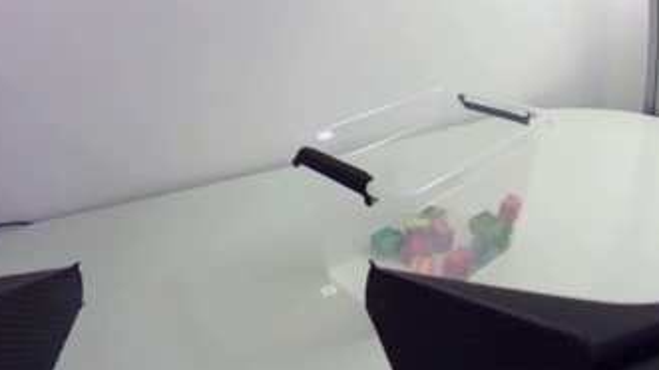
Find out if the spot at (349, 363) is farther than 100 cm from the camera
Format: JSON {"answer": false}
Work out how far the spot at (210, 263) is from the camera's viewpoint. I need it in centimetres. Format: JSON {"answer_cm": 60.1}
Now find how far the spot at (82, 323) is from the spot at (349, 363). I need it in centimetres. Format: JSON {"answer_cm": 33.3}
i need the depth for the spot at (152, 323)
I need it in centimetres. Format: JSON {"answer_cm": 49.3}
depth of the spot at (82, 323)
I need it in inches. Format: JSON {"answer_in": 19.3}
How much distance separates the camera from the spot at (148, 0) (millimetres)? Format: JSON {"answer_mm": 656}
